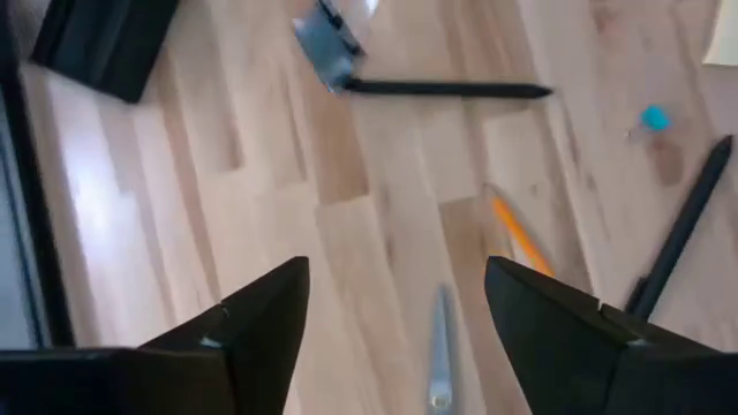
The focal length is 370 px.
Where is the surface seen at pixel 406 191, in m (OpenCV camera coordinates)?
(0.025, -0.013, 0.270)

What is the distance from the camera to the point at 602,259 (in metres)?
0.251

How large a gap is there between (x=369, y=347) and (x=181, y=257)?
0.541 feet

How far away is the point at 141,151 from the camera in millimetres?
302

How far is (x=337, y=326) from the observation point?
28.0cm

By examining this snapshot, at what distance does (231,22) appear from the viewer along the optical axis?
28.9cm

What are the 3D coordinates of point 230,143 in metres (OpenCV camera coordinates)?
(-0.110, -0.052, 0.290)

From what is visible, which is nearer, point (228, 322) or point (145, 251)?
point (228, 322)

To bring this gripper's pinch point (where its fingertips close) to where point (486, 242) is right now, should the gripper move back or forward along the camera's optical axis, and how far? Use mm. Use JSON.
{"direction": "forward", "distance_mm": 153}

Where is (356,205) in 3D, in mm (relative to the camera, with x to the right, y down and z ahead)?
(-11, -3, 276)

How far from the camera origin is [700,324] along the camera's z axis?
24.3cm

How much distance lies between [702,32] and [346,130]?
0.241 meters

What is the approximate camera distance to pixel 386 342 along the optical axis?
0.900 feet

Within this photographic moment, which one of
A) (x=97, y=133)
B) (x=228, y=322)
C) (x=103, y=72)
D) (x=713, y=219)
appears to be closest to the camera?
(x=228, y=322)

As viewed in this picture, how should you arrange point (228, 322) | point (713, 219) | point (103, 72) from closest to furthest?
point (228, 322) → point (713, 219) → point (103, 72)

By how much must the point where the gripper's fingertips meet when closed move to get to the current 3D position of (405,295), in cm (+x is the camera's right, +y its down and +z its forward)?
(1.5, 4.3, 16.2)

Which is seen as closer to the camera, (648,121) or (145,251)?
(648,121)

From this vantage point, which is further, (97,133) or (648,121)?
(97,133)

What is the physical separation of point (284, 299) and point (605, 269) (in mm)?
247

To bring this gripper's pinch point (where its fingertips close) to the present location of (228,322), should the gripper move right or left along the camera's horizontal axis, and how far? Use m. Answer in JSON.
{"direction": "left", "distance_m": 0.035}

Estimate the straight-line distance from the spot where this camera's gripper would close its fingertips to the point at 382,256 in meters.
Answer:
0.165

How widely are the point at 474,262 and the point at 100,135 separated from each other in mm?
317

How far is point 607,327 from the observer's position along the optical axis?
0.065 metres

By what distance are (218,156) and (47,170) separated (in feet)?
0.522

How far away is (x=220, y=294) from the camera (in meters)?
0.293

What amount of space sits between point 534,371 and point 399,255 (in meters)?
0.189

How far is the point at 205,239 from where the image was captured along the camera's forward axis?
0.965 feet
